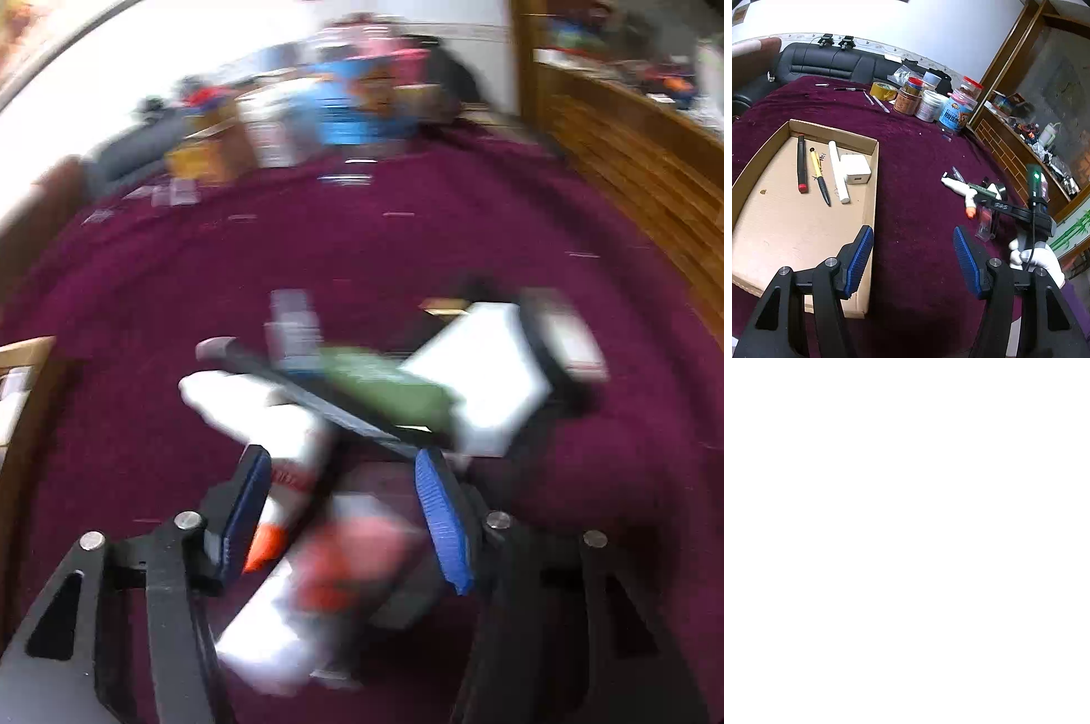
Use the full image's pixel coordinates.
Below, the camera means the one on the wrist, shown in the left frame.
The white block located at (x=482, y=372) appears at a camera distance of 13.8cm.
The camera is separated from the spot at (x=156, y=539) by 6.2cm.
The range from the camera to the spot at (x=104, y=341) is 23.4cm.
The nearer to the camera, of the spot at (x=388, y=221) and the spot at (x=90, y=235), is the spot at (x=388, y=221).
